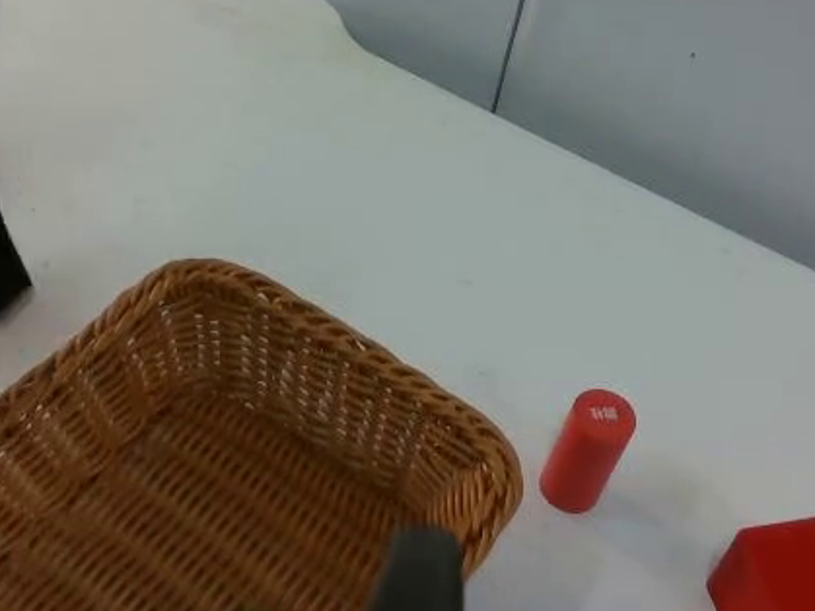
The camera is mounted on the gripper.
Q: After a horizontal flip (left swapped with right), which half of the image would the part of the basket located at column 255, row 300 be in, left or right?
A: right
Q: If this photo were printed on thin paper and viewed from the front, which side would the cylinder located at column 588, row 450 be on, left or right?
A: right
